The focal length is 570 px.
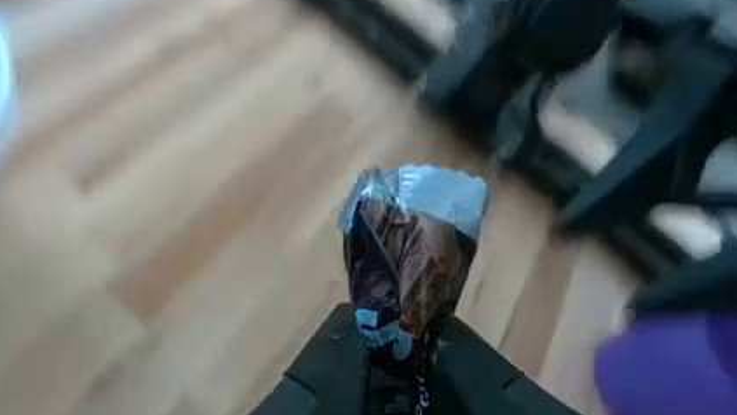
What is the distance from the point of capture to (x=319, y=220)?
1.485ft

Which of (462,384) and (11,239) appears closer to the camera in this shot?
(462,384)

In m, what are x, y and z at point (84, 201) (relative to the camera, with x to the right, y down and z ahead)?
(-0.191, -0.004, 0.367)

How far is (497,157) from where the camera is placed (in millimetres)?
608

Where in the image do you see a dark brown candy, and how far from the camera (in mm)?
(408, 267), 88 mm

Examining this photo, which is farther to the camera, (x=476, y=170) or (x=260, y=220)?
(x=476, y=170)

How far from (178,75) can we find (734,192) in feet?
1.304

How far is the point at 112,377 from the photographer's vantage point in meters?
0.316

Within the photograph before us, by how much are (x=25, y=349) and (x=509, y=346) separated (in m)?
0.358

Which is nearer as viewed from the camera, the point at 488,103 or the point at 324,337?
the point at 324,337

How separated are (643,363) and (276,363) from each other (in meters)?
0.297

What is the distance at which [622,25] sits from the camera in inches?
9.94

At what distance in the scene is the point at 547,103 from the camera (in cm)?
71.5

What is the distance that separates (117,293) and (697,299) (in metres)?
0.310

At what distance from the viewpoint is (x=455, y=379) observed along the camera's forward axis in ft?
0.246

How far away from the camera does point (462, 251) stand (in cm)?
9.1

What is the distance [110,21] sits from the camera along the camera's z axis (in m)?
0.462

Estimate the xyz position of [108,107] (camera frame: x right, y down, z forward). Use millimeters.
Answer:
(-196, -76, 417)
